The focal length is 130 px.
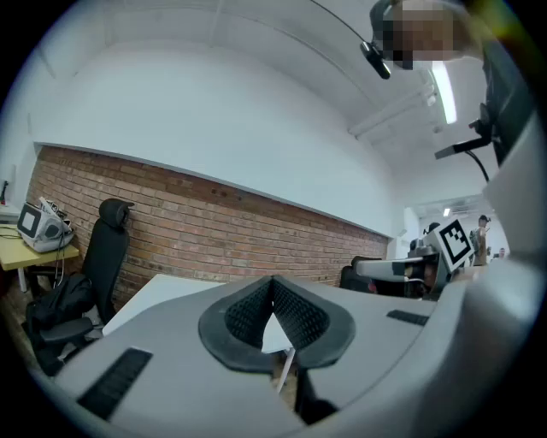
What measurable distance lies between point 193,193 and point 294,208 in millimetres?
814

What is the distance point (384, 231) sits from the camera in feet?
6.042

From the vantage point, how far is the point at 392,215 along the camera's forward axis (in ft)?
7.108

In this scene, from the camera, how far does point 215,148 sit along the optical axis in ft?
2.410

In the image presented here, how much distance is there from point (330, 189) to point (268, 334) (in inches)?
48.25

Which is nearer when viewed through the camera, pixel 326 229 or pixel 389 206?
pixel 326 229

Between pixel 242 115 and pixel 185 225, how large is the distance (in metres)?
0.903

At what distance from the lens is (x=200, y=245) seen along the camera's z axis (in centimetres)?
78.0

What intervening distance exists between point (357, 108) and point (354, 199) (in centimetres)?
150.8

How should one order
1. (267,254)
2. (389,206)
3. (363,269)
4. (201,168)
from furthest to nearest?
(389,206) → (267,254) → (201,168) → (363,269)

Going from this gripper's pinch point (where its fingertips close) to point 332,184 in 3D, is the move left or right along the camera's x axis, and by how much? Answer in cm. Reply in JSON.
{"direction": "right", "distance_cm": 59.4}

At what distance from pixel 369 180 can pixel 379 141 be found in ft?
3.443

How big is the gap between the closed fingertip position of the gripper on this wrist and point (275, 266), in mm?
970

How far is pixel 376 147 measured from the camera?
6.584 ft

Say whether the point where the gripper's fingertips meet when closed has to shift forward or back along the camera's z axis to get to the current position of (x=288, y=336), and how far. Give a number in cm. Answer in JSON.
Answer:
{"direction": "back", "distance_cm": 3.0}

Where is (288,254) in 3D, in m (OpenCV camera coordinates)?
(0.128, 0.323, 1.075)

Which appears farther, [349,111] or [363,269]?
[349,111]

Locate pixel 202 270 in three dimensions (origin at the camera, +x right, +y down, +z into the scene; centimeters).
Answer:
(-47.9, 36.3, 76.6)

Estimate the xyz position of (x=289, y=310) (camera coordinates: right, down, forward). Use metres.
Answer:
(0.012, 0.069, 0.082)

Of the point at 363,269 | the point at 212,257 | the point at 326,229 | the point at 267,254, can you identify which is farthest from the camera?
the point at 326,229

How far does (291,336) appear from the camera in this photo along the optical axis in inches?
3.02

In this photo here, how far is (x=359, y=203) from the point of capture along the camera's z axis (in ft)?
4.766

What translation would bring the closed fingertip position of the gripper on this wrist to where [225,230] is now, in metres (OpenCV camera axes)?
(-0.345, 0.042, 0.754)

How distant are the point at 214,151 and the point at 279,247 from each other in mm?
851

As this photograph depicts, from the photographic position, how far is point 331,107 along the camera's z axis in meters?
1.442

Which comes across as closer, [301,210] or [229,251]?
[229,251]

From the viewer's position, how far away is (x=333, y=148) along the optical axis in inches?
51.44
